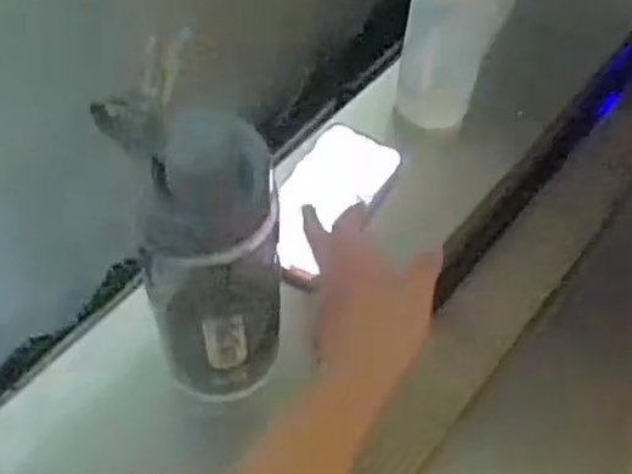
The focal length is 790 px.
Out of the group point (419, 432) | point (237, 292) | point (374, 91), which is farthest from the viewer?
point (374, 91)

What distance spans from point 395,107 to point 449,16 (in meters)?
0.12

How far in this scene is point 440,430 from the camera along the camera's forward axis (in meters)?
0.69

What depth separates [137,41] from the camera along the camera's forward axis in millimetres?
1423

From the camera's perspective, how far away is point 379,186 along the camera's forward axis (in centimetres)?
70.8

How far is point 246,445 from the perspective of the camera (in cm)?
68.1

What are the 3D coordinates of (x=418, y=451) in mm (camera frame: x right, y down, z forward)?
(87, 181, 671)

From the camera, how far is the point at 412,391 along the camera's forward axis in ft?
2.23

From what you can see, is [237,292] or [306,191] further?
[306,191]

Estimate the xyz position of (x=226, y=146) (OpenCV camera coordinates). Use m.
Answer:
(-0.182, -0.186, 1.604)

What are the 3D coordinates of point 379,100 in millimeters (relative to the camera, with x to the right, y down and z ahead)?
(63, -136, 774)

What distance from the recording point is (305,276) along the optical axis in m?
0.66

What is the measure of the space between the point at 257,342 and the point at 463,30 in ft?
1.07

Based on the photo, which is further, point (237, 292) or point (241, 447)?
point (241, 447)

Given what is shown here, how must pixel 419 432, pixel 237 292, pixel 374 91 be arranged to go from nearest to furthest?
pixel 237 292 → pixel 419 432 → pixel 374 91

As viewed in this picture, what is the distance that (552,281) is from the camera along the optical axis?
78.6 cm

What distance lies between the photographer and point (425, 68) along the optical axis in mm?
708

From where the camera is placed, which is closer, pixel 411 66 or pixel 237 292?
pixel 237 292

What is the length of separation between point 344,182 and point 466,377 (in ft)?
0.67

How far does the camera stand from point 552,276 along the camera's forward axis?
0.79 meters

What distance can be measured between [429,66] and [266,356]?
0.30m

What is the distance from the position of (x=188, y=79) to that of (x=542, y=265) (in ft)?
3.15

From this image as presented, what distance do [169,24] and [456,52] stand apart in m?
0.89
